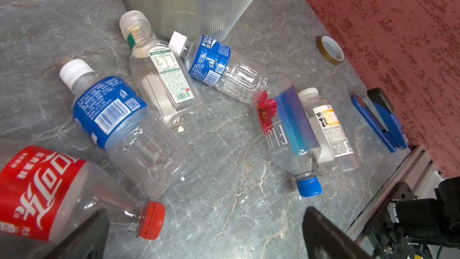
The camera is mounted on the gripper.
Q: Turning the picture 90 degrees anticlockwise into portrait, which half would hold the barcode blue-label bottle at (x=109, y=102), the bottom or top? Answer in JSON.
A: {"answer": "bottom"}
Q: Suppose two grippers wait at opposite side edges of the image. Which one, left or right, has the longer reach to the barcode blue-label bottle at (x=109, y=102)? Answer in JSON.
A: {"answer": "right"}
